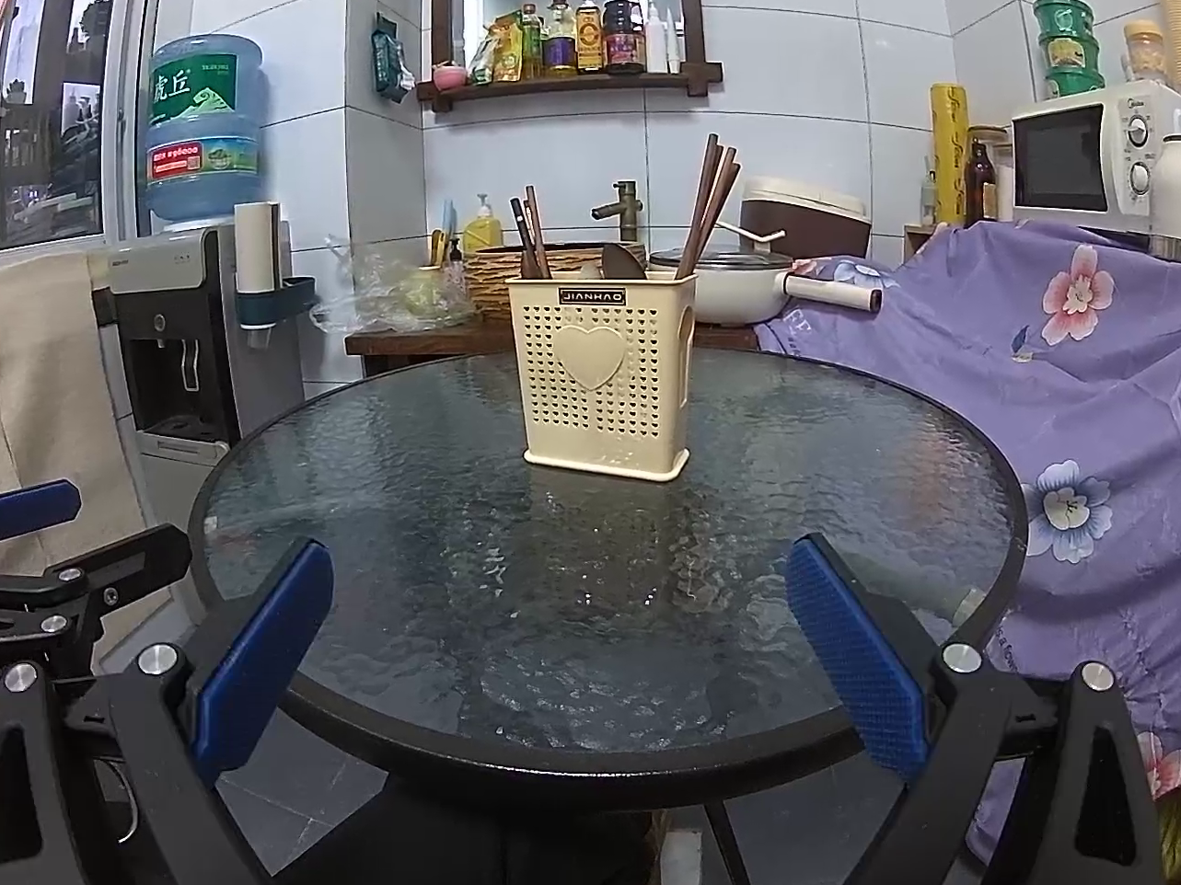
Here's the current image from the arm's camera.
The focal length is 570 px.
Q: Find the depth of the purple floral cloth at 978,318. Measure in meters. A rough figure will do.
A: The depth is 0.76 m.
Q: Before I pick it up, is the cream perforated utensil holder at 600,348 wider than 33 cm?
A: No
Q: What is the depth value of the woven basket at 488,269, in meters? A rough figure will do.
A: It's roughly 1.06 m from the lens.
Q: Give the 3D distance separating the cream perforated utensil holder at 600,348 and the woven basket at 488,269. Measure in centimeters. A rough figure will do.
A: Estimated: 68 cm.
